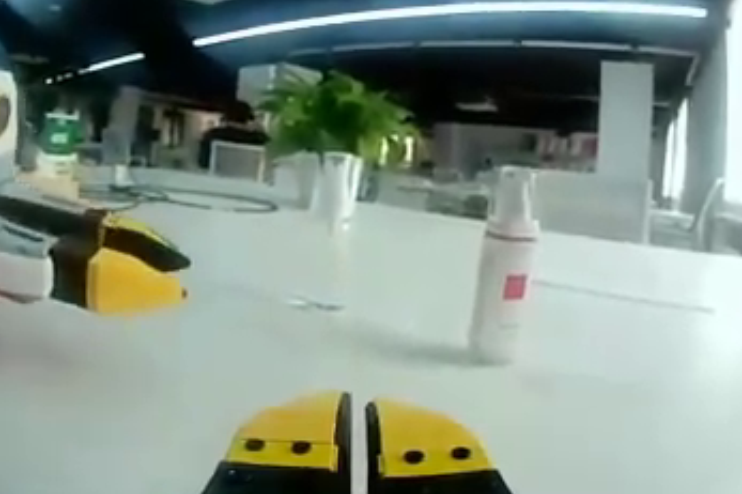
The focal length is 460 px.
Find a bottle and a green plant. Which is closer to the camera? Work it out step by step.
Bottle: at (509, 232), depth ≈ 26.1 cm
Green plant: at (330, 114), depth ≈ 90.8 cm
Depths: 26.1 < 90.8
Closer: bottle
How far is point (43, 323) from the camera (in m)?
0.218
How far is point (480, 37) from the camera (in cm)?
433.0
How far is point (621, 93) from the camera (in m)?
4.117
